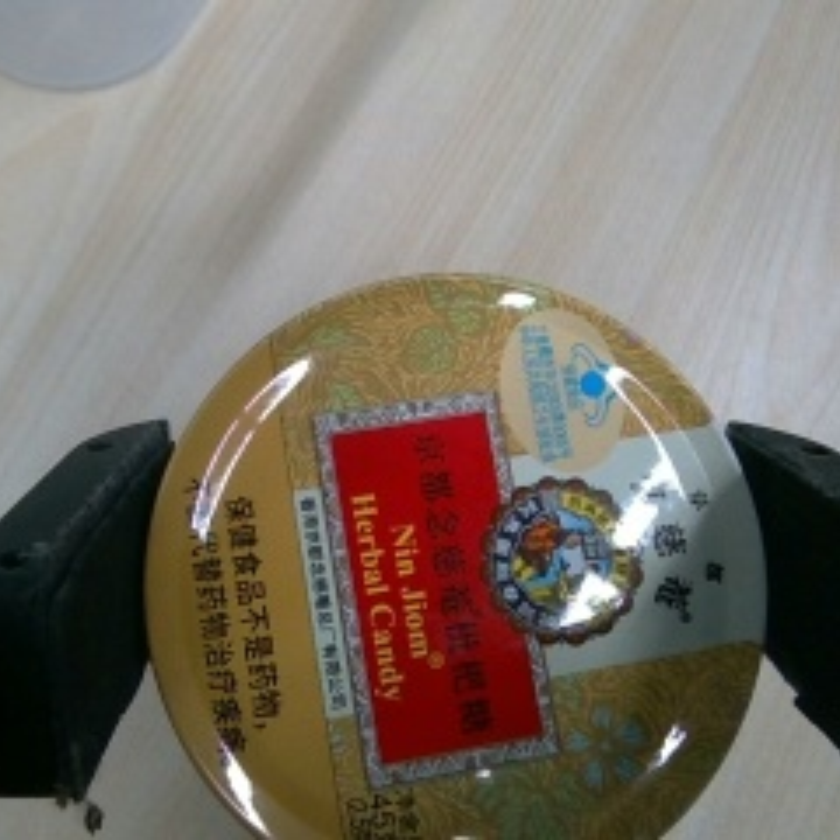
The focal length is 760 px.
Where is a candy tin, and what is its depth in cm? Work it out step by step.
Position in the image: (456, 568)
Edges: (152, 556), (761, 556)
Apparent size = 761 - 152 = 609 px
Physical size: about 6.2 cm
Distance from the camera = focal length * physical size / apparent size = 760 * 6.2 / 609 = 7.7 cm
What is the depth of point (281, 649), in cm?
7.4
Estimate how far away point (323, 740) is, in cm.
7.3
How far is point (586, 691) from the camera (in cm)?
7.5
